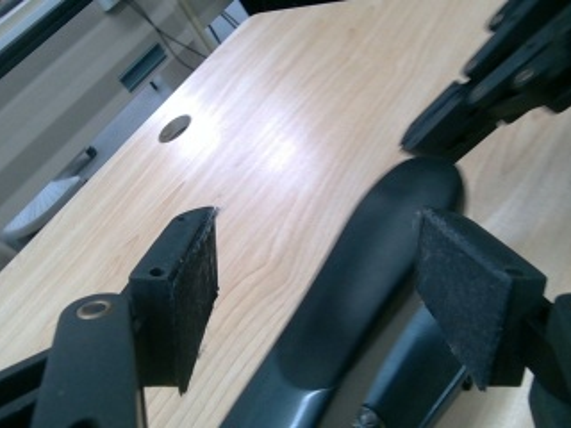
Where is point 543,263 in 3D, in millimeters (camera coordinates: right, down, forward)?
(133, 25, 201)

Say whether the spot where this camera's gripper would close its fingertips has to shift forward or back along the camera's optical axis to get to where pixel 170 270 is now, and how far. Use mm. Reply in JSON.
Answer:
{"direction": "back", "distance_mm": 42}

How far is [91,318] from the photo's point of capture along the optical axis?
64 mm

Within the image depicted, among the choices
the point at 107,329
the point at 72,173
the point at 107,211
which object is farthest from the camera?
the point at 72,173

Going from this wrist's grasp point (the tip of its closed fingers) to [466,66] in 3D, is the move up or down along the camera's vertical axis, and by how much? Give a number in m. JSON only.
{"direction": "up", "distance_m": 0.074}

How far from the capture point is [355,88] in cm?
36.6

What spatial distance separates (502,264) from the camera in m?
0.07

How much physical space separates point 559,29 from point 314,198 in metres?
0.19

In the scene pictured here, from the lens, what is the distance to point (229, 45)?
57.6cm

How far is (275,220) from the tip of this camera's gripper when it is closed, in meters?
0.20

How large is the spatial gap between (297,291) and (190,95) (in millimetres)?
374

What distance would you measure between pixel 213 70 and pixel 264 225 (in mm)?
329

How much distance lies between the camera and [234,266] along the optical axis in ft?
0.98

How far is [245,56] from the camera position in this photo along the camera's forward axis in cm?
52.5

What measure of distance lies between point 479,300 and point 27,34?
47.79 inches

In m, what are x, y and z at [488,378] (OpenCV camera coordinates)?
(0.039, 0.032, 0.075)

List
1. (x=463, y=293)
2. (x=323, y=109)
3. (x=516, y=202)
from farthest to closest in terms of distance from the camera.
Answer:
1. (x=323, y=109)
2. (x=516, y=202)
3. (x=463, y=293)

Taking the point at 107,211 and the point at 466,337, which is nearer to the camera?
the point at 466,337

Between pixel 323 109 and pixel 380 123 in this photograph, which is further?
pixel 323 109

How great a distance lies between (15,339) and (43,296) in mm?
45

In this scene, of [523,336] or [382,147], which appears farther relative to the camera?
[382,147]

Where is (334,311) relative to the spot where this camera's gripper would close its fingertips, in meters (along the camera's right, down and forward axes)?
(0.009, 0.024, 0.011)

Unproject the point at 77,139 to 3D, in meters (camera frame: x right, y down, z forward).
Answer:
(-0.771, -0.275, 1.413)

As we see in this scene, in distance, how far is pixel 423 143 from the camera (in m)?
0.19

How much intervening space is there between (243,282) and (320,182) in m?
0.10

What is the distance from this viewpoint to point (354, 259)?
4.68 inches

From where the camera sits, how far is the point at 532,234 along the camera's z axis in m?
0.21
